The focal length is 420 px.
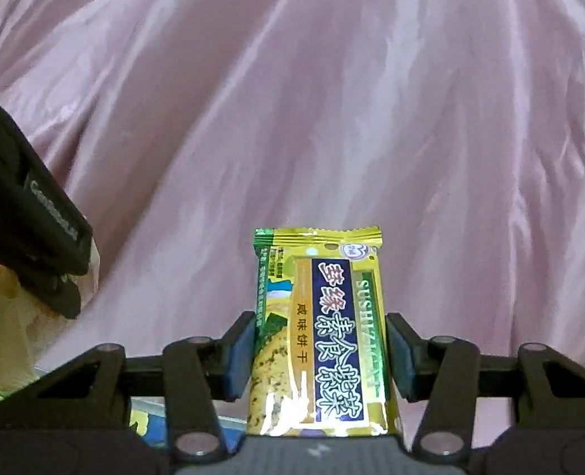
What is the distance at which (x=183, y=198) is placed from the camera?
0.499 meters

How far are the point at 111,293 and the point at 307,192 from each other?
0.259 meters

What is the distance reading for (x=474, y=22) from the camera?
1.587 ft

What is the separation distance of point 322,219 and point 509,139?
0.322 m

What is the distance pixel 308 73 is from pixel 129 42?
22.3 centimetres

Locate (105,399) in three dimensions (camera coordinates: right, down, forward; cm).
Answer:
(-3.5, 3.0, 6.7)

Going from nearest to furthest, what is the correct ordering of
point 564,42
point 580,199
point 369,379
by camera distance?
point 369,379
point 580,199
point 564,42

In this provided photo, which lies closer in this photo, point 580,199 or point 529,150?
point 580,199

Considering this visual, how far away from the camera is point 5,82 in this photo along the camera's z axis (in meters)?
0.410

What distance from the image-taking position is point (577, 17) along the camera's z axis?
1.572 ft

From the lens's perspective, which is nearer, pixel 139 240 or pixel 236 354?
pixel 236 354

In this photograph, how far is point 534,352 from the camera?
82 mm

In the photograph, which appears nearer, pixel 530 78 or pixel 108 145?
pixel 108 145

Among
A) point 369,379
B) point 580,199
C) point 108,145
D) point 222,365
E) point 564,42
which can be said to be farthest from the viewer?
point 564,42

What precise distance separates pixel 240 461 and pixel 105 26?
1.893 feet

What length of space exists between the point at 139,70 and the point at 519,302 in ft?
1.823

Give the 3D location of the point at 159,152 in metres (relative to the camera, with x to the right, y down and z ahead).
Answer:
(-0.164, -0.102, 0.484)

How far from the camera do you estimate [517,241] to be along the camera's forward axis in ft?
1.722

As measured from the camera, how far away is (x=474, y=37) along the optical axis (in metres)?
0.482

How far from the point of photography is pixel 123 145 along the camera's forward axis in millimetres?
412

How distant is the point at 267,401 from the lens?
0.115 m

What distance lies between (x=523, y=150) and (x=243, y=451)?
618 millimetres

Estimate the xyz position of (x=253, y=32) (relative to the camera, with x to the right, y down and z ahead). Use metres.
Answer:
(-0.061, -0.297, 0.550)
